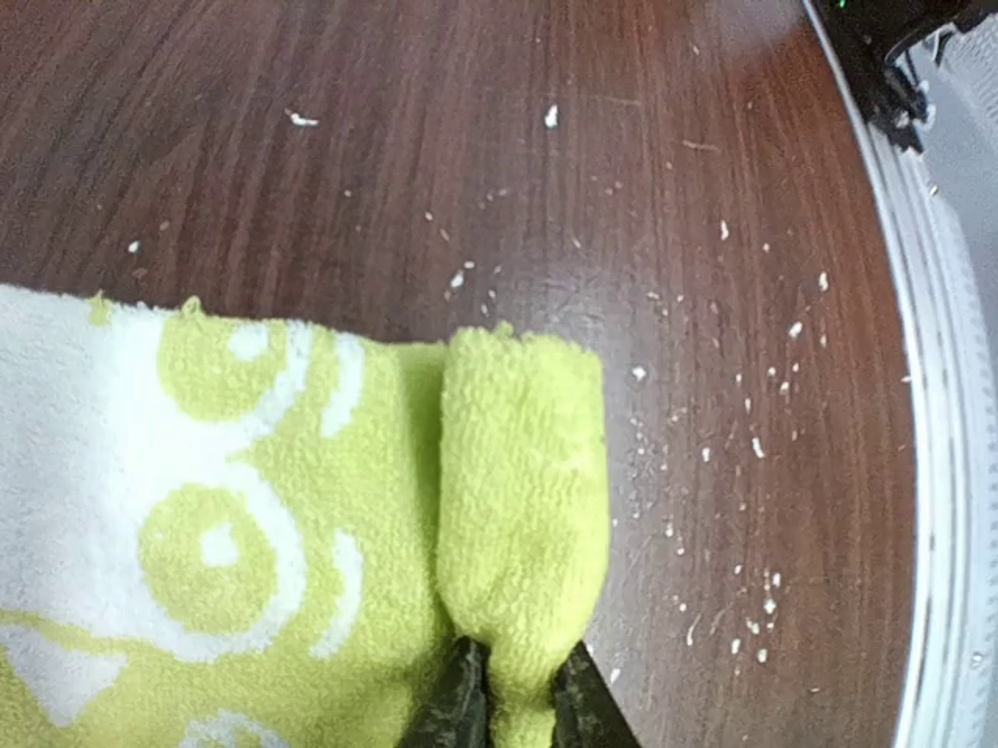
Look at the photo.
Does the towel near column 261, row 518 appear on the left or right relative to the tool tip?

From what I can see, left.

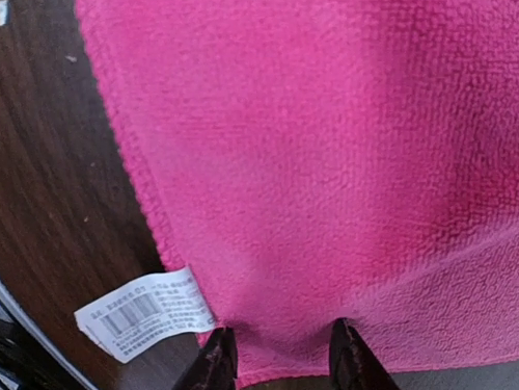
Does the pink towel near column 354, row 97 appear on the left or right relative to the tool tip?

From what I can see, right.

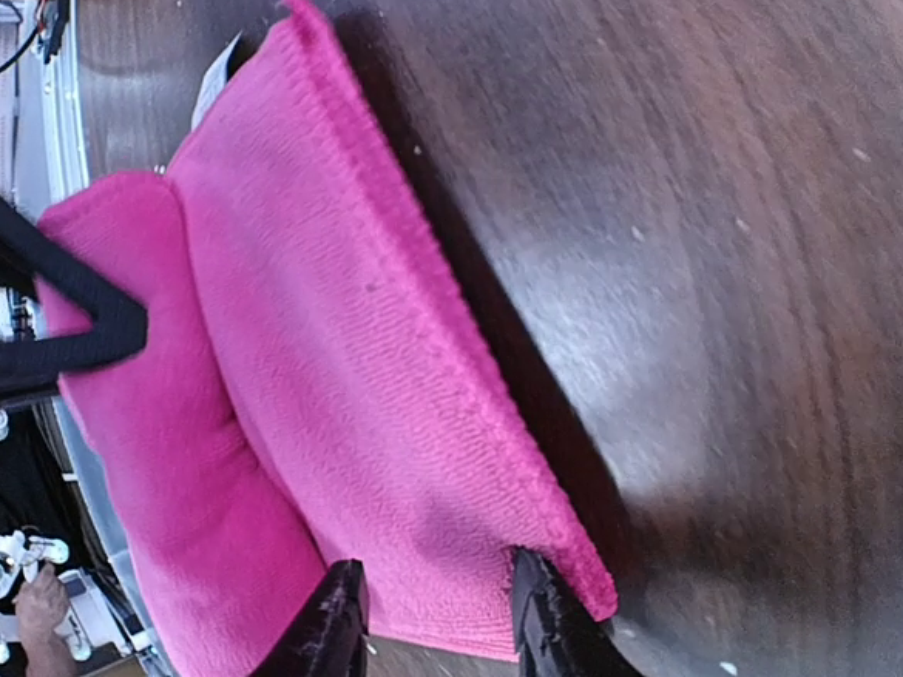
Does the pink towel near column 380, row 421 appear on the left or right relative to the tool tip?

From what I can see, left.

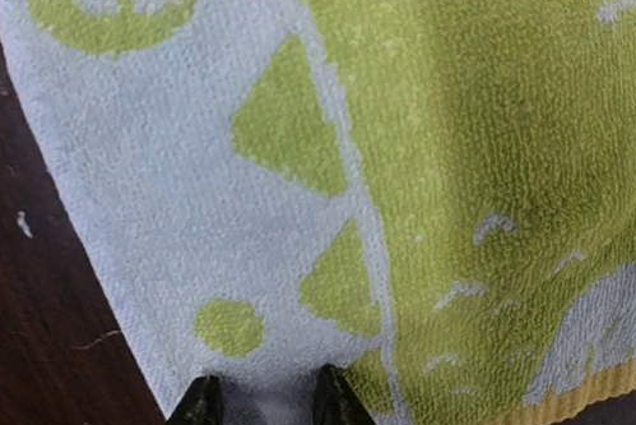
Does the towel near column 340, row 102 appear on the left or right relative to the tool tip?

From what I can see, right.

